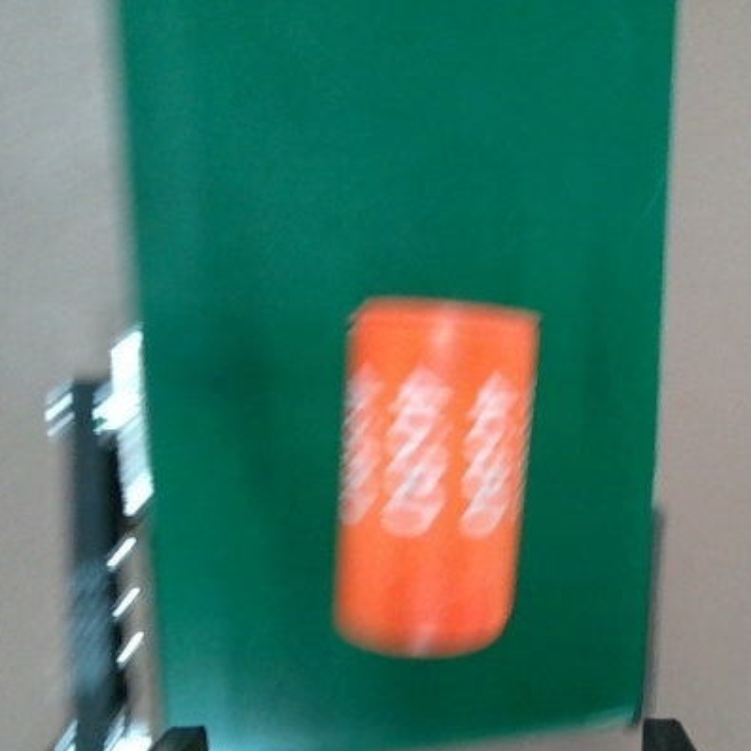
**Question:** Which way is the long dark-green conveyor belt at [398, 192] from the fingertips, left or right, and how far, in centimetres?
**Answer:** left: 1.1 centimetres

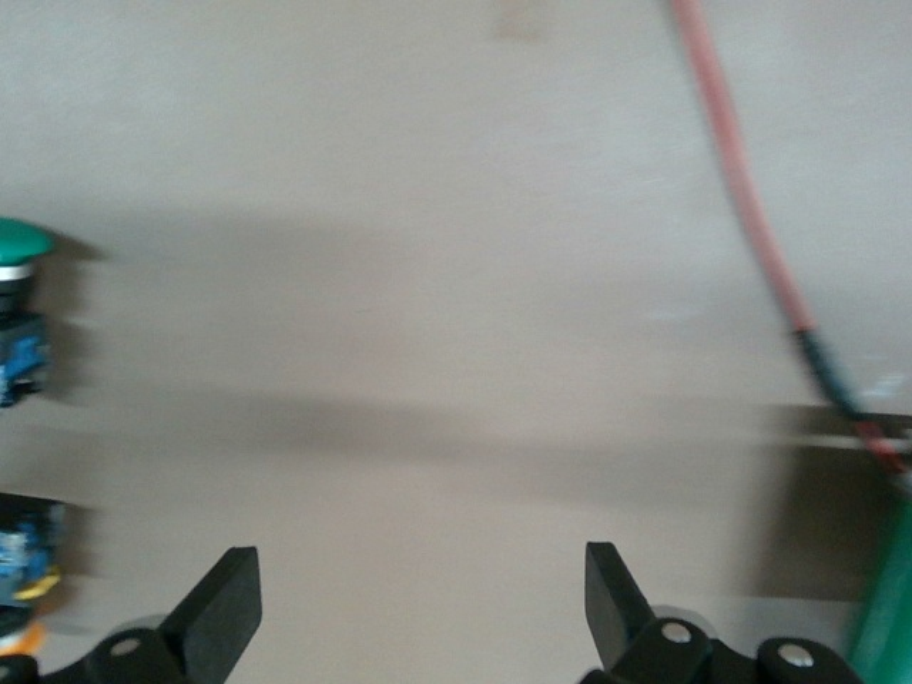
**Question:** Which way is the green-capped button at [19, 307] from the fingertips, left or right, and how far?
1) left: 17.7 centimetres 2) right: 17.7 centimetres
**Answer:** 1

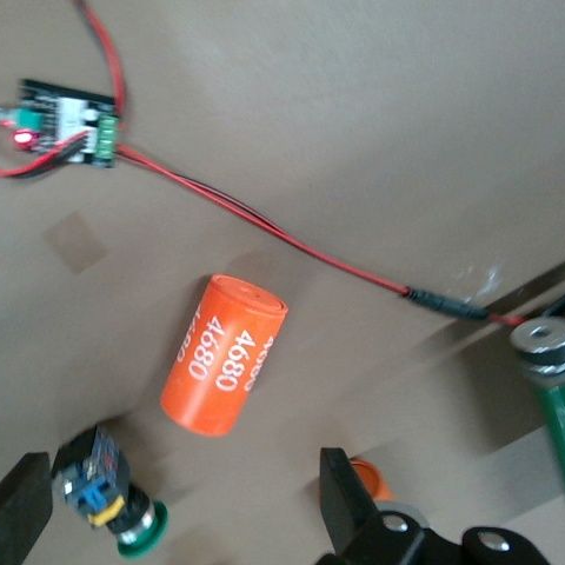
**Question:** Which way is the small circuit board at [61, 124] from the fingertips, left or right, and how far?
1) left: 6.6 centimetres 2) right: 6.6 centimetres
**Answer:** 1

